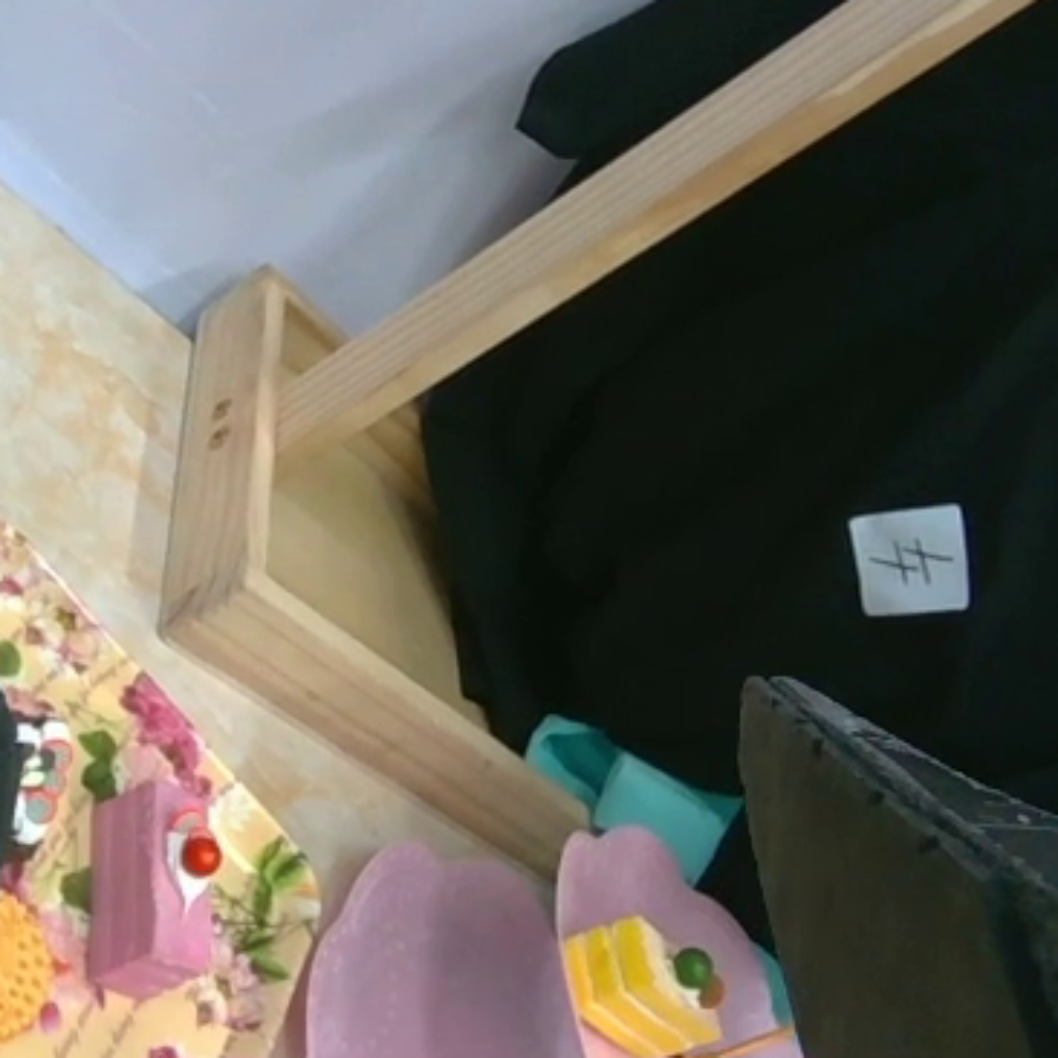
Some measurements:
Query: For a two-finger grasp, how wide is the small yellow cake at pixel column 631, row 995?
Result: Somewhere near 3.7 cm.
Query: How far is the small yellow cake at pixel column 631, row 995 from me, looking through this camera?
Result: 43.7 cm.
